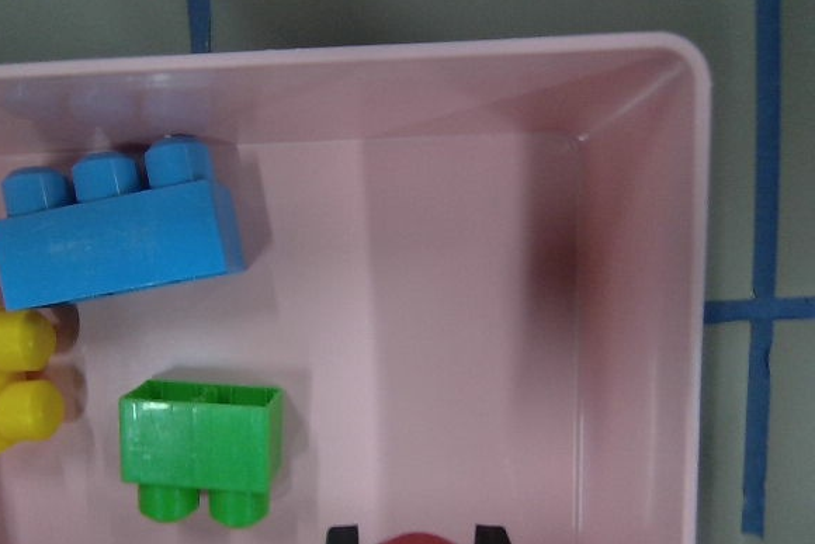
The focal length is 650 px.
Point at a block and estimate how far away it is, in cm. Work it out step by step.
Pixel: (104, 234)
Endpoints: (99, 153), (126, 291)
Apparent size = sqrt((126 - 99)^2 + (291 - 153)^2) = 141 px
Physical size ≈ 5.8 cm
Depth = focal length * physical size / apparent size = 650 * 5.8 / 141 = 26.7 cm
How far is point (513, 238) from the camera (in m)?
0.287
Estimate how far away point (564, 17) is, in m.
0.275
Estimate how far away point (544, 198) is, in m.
0.285
